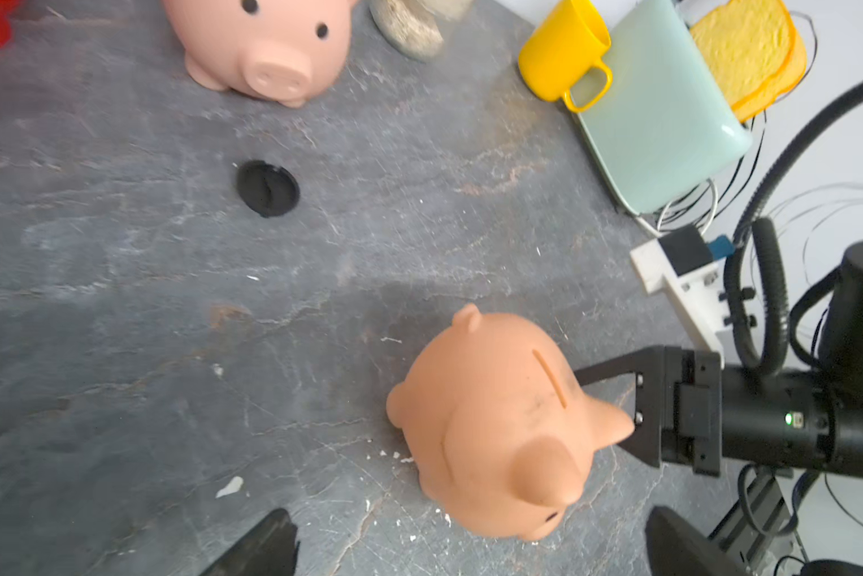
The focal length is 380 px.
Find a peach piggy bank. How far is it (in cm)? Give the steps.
Position in the image: (500, 421)
Endpoints: (419, 355), (580, 496)
Size in pixels = sqrt((580 - 419)**2 + (496 - 355)**2) = 214 px
Actual size ~ 9.1 cm
Distance from the camera = focal length * actual size / size in pixels = 380 * 9.1 / 214 = 16.2 cm
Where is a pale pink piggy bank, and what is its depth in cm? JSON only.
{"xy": [259, 14], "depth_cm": 19.5}
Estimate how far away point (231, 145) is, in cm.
24.2
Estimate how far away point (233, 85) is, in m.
0.23
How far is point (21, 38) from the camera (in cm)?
19.4
